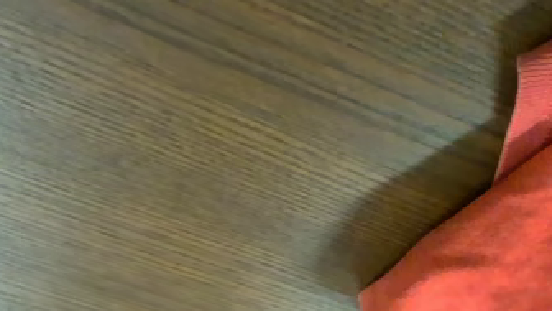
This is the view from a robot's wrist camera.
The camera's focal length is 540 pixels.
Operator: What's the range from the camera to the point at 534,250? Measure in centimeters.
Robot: 16.5
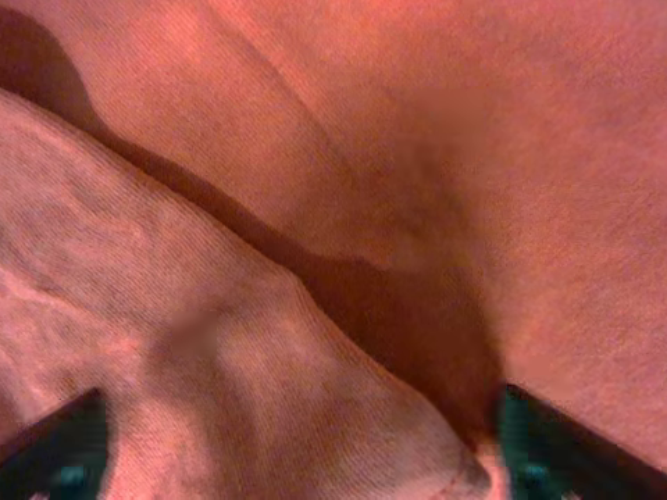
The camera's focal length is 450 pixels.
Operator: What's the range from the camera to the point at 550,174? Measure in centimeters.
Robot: 9.2
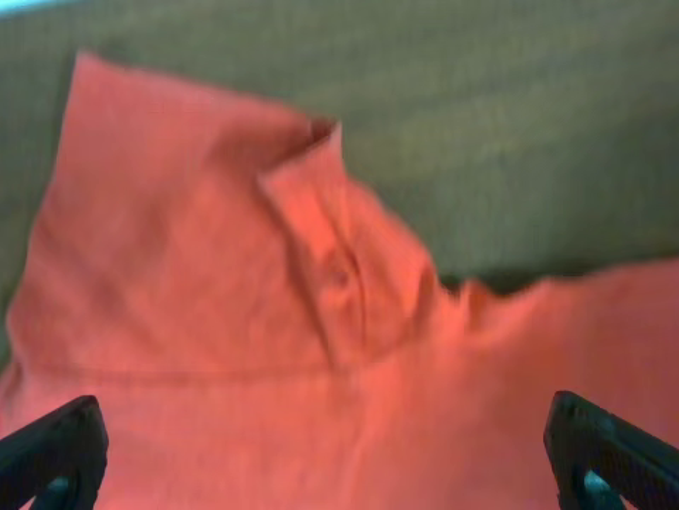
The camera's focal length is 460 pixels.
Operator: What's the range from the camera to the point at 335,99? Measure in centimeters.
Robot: 24.4
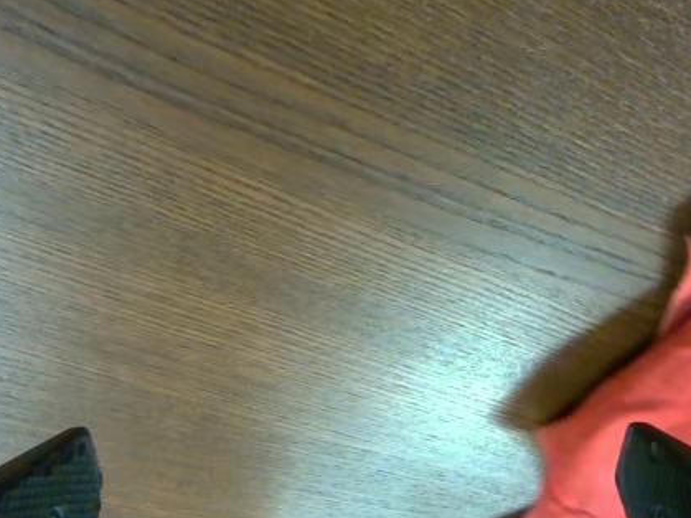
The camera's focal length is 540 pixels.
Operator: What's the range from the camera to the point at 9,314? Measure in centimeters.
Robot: 18.5
